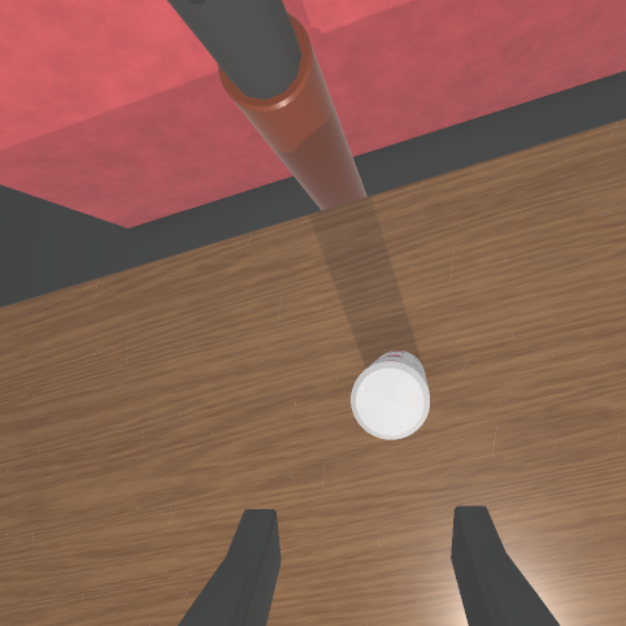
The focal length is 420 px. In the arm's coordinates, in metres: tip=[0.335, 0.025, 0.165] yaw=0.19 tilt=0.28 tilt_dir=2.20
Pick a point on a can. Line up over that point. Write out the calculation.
Can: pixel (391, 396)
Where the gripper would land: (396, 406)
Error right in the image ≈ -0.003 m
Error up in the image ≈ 0.007 m
Image right, in the arm's axes = (cos(yaw), sin(yaw)) = (cos(0.19), sin(0.19)) = (0.982, 0.189)
Image up, in the arm's axes = (-sin(yaw), cos(yaw)) = (-0.189, 0.982)
Move = error right · image right + error up · image up = -0.003 · (0.982, 0.189) + 0.007 · (-0.189, 0.982) = (-0.004, 0.006) m
Goal = tip + move = (0.335, 0.025) + (-0.004, 0.006) = (0.331, 0.031) m
Distance to move = √((-0.004)² + 0.006²) = 0.007 m
Lined up already (within 0.02 m)? 0.007 < 0.02, so yes
